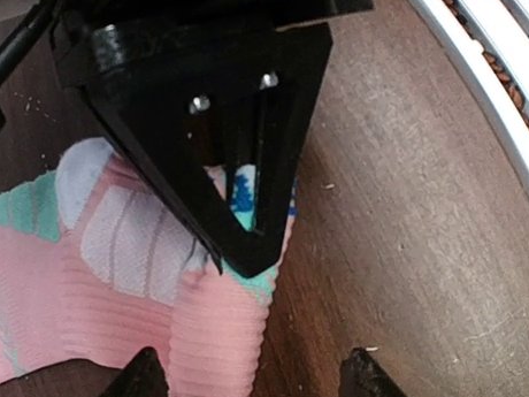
[request] distance from camera to the pink sock near (75,268)?
(1) 21 cm
(2) 14 cm
(3) 10 cm
(4) 31 cm
[reply] 2
[request] How much left-right adjustment before the fingers are lined up with the pink sock near (75,268)?
(1) 7 cm to the left
(2) 7 cm to the right
[reply] 1
